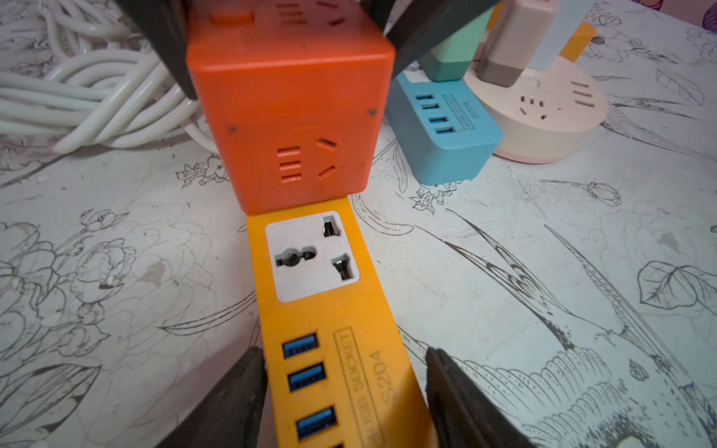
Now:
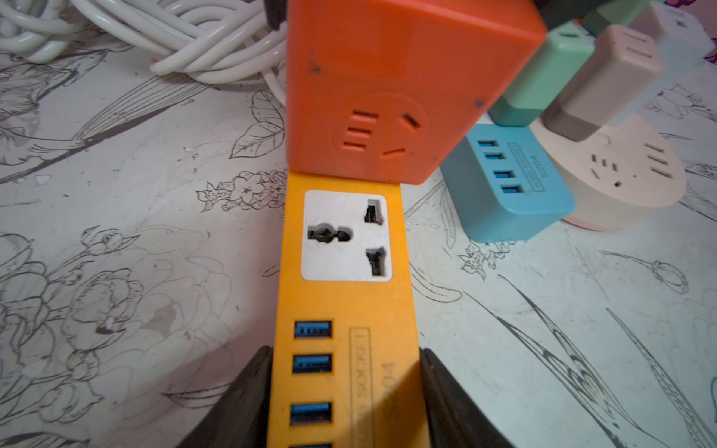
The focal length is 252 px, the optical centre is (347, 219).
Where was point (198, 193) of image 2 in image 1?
[178, 173]
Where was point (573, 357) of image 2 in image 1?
[513, 266]
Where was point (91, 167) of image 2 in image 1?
[83, 163]
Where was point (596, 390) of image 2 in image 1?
[533, 288]
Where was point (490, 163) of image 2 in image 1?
[426, 112]
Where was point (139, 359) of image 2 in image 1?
[137, 304]
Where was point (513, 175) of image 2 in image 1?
[447, 119]
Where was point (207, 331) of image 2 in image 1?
[192, 278]
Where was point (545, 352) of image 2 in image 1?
[487, 264]
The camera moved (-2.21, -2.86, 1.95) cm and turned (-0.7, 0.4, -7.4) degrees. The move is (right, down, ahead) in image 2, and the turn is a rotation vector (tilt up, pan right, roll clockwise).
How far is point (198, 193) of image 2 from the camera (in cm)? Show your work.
In image 1: (178, 173)
Lens distortion: small
With the camera's turn undone = (178, 173) rotated by (0.7, -0.4, 7.4) degrees = (183, 148)
Disparity in y = 148 - 193 = -45 px
Pixels from centre = 148 - 219 = -71 px
Depth = (focal length * move down - pixels from centre * move ahead) / disparity = (252 * (-2.86) - (-71) * 1.95) / (-45) = (-720.72 - (-138.45)) / (-45) = -582.27 / (-45) = 12.9 cm
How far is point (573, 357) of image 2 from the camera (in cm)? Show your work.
In image 1: (513, 266)
Lens distortion: small, but non-square pixels can throw off triangulation
Estimated depth ~ 12.4 cm
